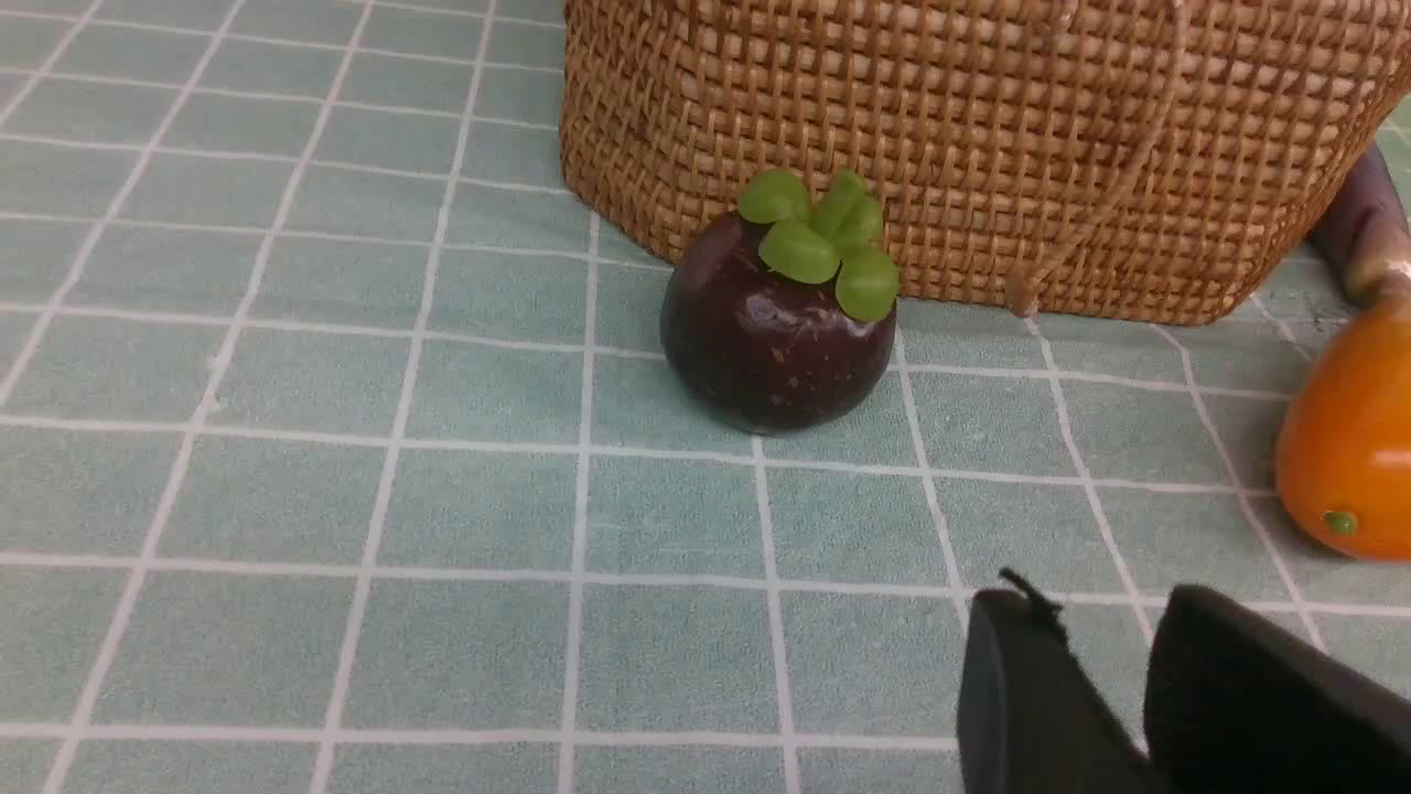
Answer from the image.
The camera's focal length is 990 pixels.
Query: Estimate the camera's range to the mangosteen. Use centimeters. A rough figure will do. Tell me briefly.
Result: 25 centimeters, roughly.
Query: Hey, how wide's the mangosteen (centimeters)? A rough figure will do. Tell me briefly.
Result: Around 6 centimeters across.
